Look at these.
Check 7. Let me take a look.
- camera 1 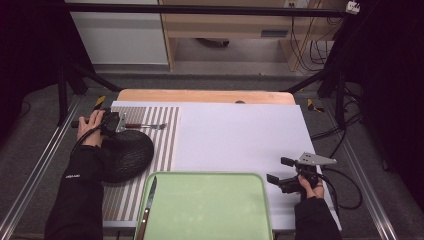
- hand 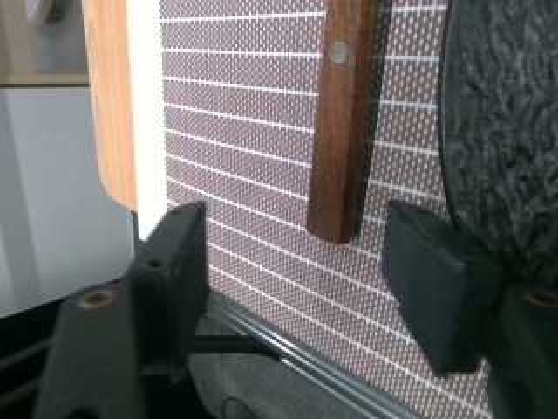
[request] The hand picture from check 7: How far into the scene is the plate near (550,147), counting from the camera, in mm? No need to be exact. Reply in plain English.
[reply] The plate near (550,147) has a depth from the camera of 78 mm.
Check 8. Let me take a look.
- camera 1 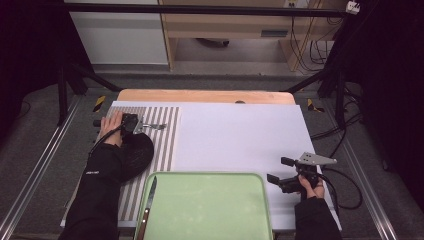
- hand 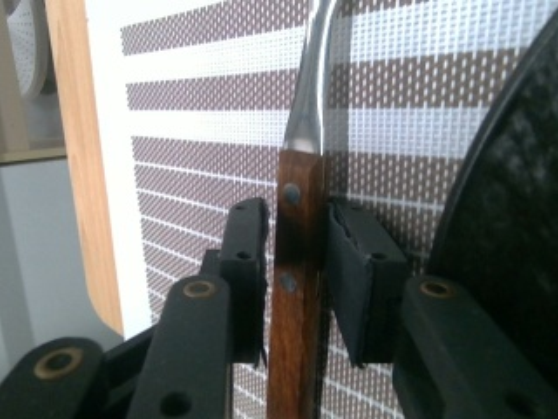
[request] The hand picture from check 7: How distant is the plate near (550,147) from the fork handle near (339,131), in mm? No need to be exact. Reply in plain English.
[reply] distance from the fork handle near (339,131) to the plate near (550,147) is roughly 54 mm
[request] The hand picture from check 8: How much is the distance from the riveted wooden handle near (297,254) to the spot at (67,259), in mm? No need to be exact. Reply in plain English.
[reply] In the real scene, the riveted wooden handle near (297,254) and the spot at (67,259) are separated by 1219 mm, point to point.
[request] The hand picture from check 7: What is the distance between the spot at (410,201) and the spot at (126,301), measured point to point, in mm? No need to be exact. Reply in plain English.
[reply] Measured point to point, the spot at (410,201) and the spot at (126,301) are 88 mm apart.
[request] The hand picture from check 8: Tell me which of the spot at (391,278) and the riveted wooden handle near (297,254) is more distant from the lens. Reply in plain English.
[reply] Looking at the spot at (391,278) and the riveted wooden handle near (297,254), the one further back is the riveted wooden handle near (297,254).
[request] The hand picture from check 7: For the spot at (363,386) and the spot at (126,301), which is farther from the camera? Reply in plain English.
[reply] Of the spot at (363,386) and the spot at (126,301), the more remote from the camera is the spot at (363,386).
